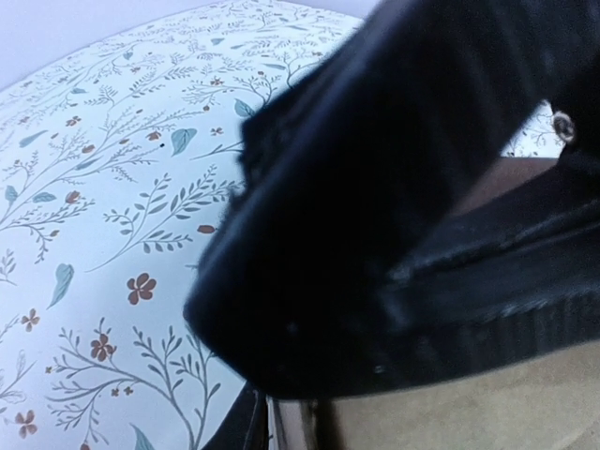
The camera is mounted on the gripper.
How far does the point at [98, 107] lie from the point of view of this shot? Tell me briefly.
Close to 249 mm.
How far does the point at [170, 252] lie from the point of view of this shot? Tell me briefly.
Close to 158 mm.
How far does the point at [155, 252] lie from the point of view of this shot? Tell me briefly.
Close to 157 mm.
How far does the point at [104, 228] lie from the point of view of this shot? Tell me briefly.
Close to 164 mm.
